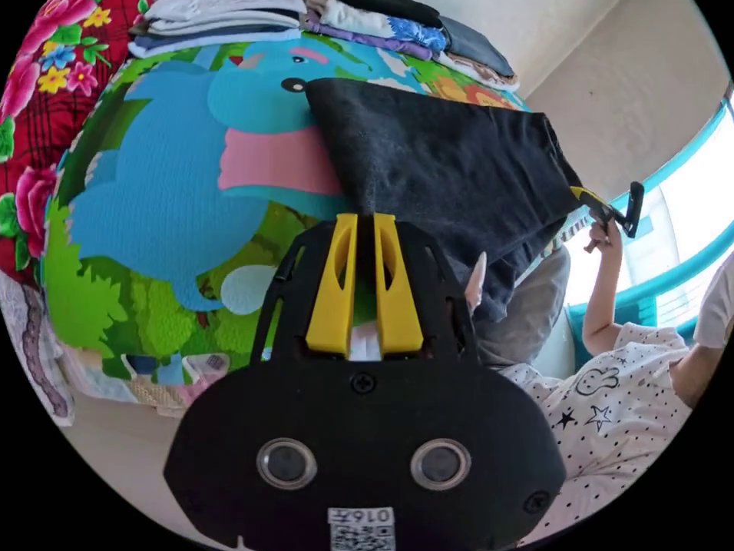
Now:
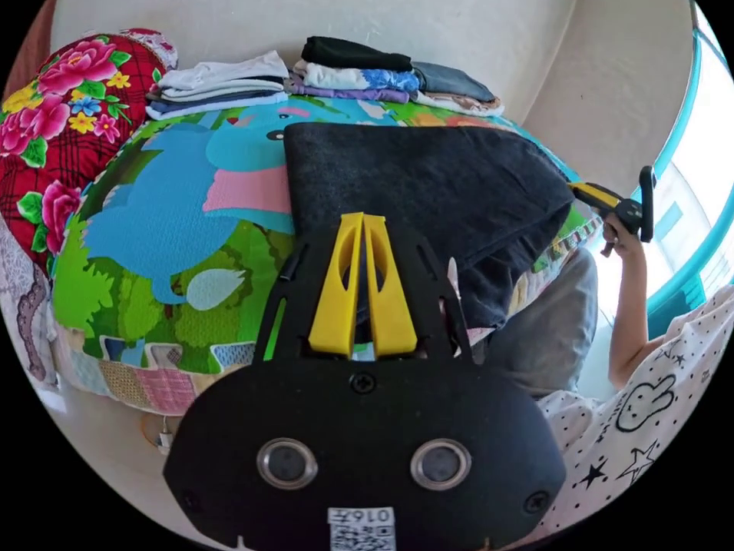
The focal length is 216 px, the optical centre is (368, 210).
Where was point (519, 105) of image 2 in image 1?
[529, 80]
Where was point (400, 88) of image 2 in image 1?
[425, 45]
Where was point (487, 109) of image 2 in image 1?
[503, 83]
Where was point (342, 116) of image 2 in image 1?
[364, 67]
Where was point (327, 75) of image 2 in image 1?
[349, 16]
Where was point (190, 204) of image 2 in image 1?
[199, 178]
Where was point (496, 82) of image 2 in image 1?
[513, 54]
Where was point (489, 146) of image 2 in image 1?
[510, 137]
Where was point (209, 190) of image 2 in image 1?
[221, 158]
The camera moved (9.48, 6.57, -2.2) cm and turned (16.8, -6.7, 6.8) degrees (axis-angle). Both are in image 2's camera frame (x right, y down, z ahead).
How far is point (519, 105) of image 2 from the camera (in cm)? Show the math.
Same point in image 1: (529, 80)
Lens distortion: too large to triangulate
Estimated depth ≈ 157.6 cm
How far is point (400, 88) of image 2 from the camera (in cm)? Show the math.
Same point in image 1: (425, 45)
Lens distortion: too large to triangulate
Estimated depth ≈ 74.2 cm
